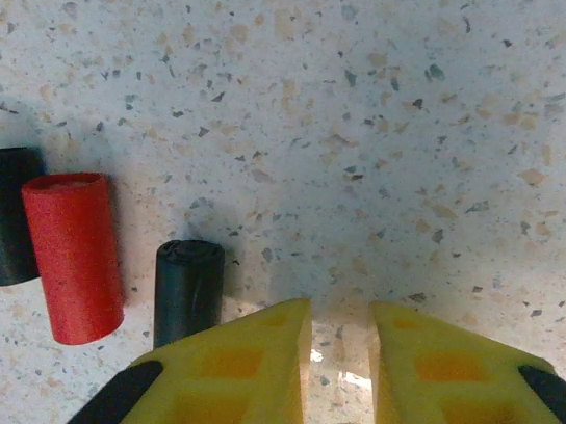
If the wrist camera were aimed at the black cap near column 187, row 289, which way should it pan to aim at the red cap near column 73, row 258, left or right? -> left
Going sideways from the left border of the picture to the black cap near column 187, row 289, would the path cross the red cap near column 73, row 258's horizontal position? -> yes
